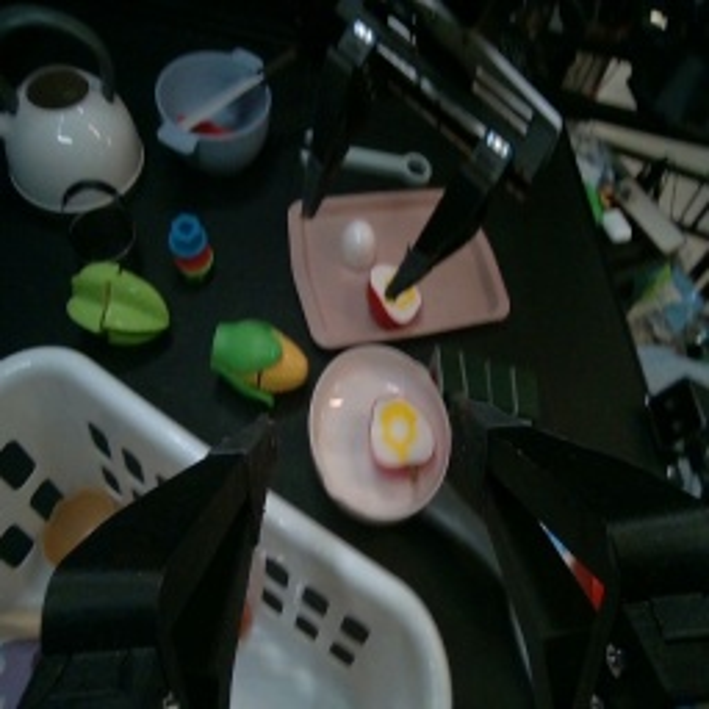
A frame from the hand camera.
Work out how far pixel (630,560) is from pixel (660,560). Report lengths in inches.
0.2
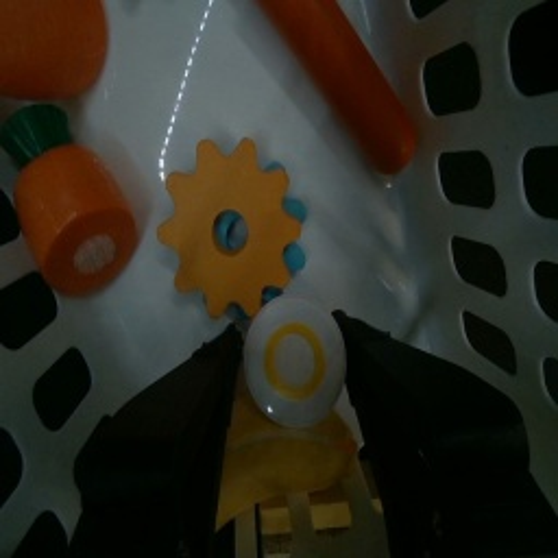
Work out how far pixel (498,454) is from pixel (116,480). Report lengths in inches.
3.1
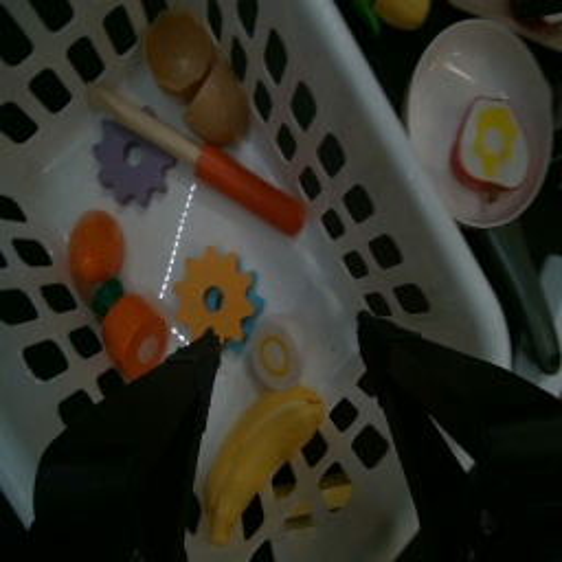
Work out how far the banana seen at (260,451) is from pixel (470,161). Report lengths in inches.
8.1
